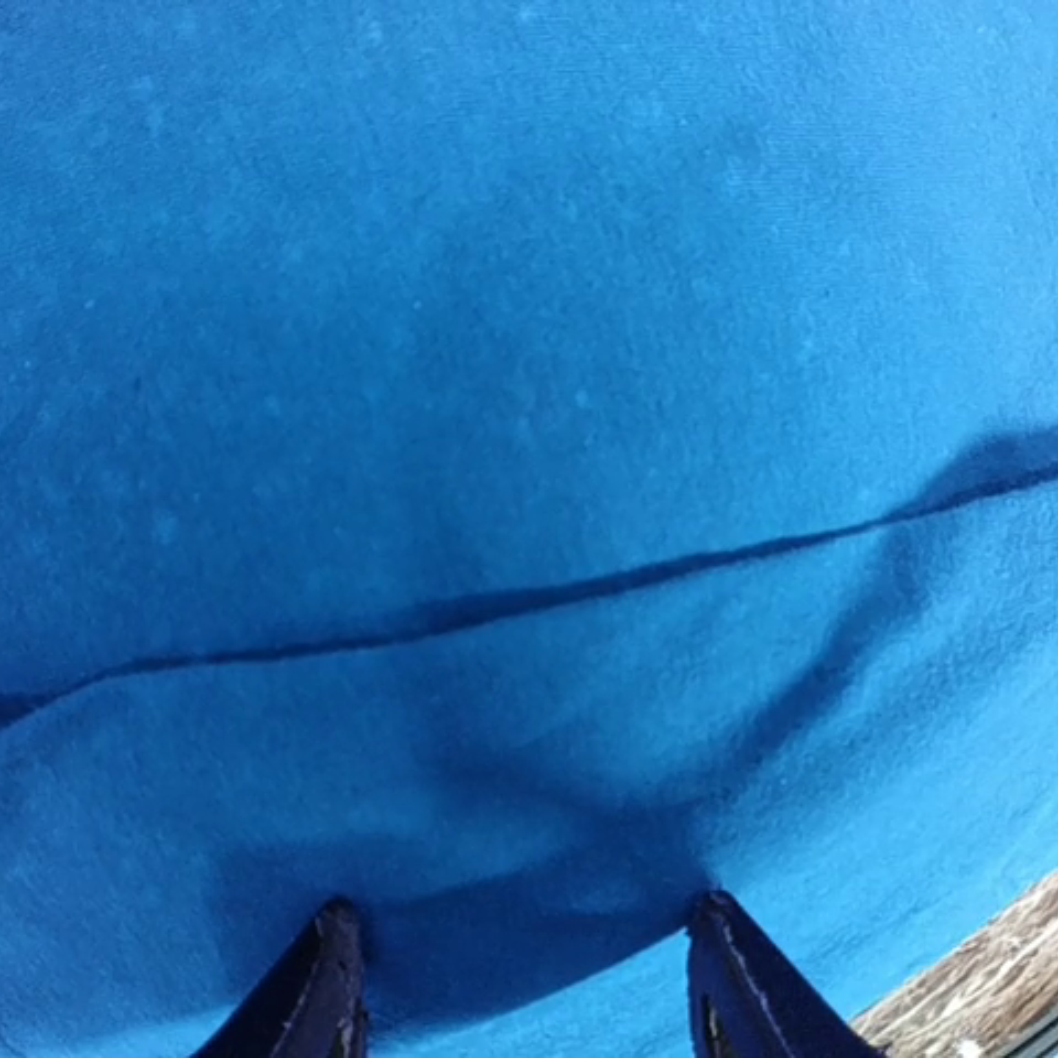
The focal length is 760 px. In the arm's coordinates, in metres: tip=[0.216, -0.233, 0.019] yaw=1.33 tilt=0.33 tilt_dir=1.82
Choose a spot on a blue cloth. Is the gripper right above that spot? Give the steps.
Blue cloth: pixel (512, 474)
Where the gripper would land: (512, 898)
Error right in the image ~ 0.002 m
Error up in the image ~ 0.060 m
Image right, in the arm's axes = (cos(yaw), sin(yaw)) = (cos(1.33), sin(1.33)) = (0.238, 0.971)
Image up, in the arm's axes = (-sin(yaw), cos(yaw)) = (-0.971, 0.238)
Move = error right * image right + error up * image up = 0.002 * (0.238, 0.971) + 0.060 * (-0.971, 0.238) = (-0.058, 0.016) m
New position = tip + move = (0.216, -0.233) + (-0.058, 0.016) = (0.158, -0.217) m
Distance to move = sqrt((-0.058)**2 + 0.016**2) = 0.060 m
Lined up (within 0.02 m)? 0.060 >= 0.02, so no
